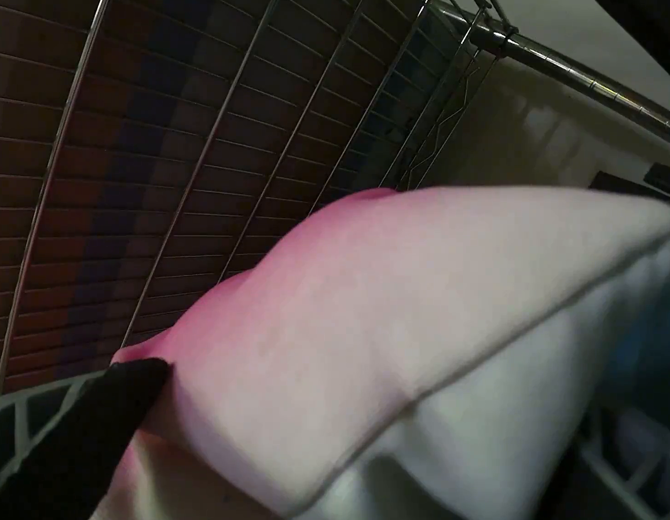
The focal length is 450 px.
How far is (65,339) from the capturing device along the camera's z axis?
0.297m

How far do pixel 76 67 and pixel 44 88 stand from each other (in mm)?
18

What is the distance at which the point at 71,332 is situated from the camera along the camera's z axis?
296 mm

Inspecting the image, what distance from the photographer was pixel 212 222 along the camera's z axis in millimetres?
340

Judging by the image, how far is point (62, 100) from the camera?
0.199 meters

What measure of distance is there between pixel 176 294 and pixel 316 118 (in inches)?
7.29

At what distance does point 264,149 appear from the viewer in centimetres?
33.2

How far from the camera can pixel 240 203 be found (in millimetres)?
348

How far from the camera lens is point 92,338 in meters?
0.319

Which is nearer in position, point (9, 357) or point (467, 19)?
point (9, 357)

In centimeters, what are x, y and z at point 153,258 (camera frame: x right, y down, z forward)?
(-13.1, -0.1, 31.5)

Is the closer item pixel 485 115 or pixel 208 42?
pixel 208 42

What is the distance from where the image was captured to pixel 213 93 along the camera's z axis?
0.875ft

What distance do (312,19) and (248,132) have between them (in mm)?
88

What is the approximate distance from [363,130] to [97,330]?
28.8 centimetres

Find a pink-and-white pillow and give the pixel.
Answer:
(389, 314)

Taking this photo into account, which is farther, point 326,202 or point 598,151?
point 598,151

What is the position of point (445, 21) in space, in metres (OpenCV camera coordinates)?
(0.107, -0.228, 0.413)
